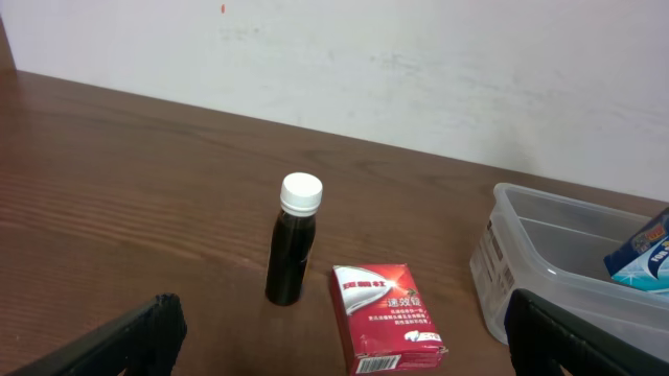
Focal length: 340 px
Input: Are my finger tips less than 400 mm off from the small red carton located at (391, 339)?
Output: Yes.
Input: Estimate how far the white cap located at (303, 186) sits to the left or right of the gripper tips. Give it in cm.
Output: 2 cm to the left.
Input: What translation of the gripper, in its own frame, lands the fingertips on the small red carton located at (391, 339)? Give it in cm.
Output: 4 cm to the right; 13 cm down; 10 cm forward.
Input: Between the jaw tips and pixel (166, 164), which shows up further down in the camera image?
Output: The jaw tips.
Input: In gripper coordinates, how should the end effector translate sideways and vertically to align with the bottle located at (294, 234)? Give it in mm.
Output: 31 mm to the left; 68 mm down.
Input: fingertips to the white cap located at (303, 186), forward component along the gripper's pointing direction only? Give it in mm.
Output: 144 mm.
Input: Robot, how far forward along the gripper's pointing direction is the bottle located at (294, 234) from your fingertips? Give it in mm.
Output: 139 mm.
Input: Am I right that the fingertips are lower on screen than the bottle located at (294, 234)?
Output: Yes.
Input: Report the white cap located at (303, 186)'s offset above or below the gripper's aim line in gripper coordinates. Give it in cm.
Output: 3 cm down.
